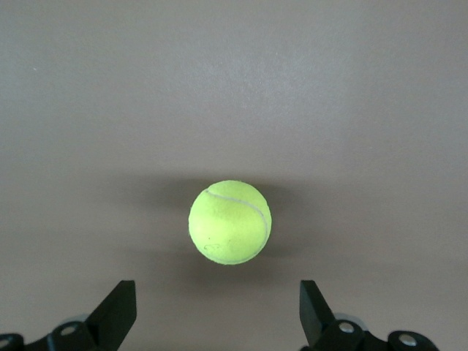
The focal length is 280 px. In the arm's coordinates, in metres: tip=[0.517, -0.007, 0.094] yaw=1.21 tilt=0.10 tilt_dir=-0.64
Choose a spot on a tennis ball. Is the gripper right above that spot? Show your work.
Tennis ball: at (229, 219)
Spot straight below the gripper: (224, 249)
Error right in the picture ≈ 0.005 m
Error up in the picture ≈ 0.024 m
Picture right, in the arm's axes = (cos(yaw), sin(yaw)) = (cos(1.21), sin(1.21)) = (0.353, 0.936)
Picture up, in the arm's axes = (-sin(yaw), cos(yaw)) = (-0.936, 0.353)
Move = error right * picture right + error up * picture up = 0.005 * (0.353, 0.936) + 0.024 * (-0.936, 0.353) = (-0.021, 0.013) m
Target = tip + move = (0.517, -0.007) + (-0.021, 0.013) = (0.496, 0.006) m
Distance to move = sqrt((-0.021)^2 + 0.013^2) = 0.025 m
Lined up (within 0.02 m)? 0.025 >= 0.02, so no
